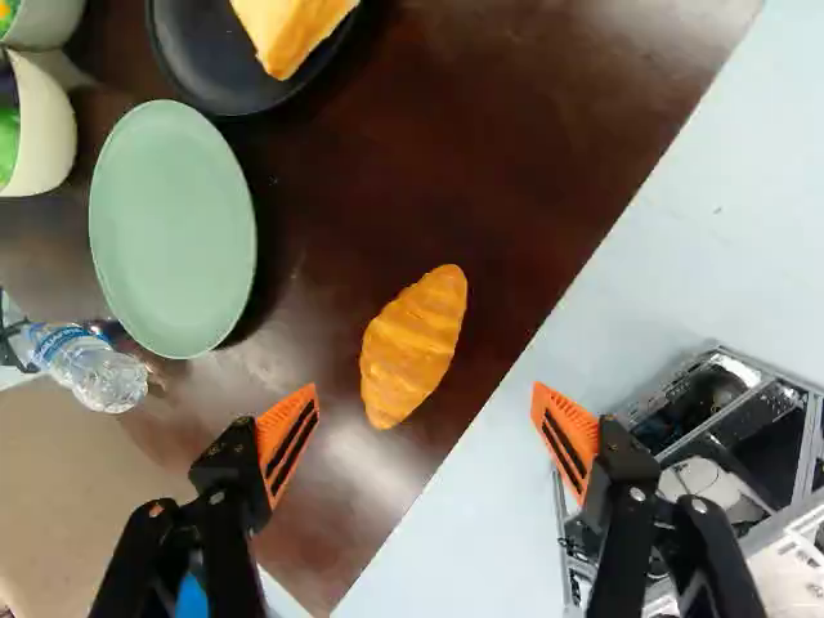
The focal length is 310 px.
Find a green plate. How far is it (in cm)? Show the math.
Pixel: (173, 234)
Opposite edges: (172, 102), (172, 357)
Size in the image = 357 - 102 = 255 px
Physical size: about 25.4 cm
Distance = focal length * physical size / size in the image = 310 * 25.4 / 255 = 30.9 cm
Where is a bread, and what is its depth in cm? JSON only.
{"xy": [285, 28], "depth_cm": 20.6}
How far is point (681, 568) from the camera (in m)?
0.100
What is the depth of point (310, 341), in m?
0.291
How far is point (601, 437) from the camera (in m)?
0.125
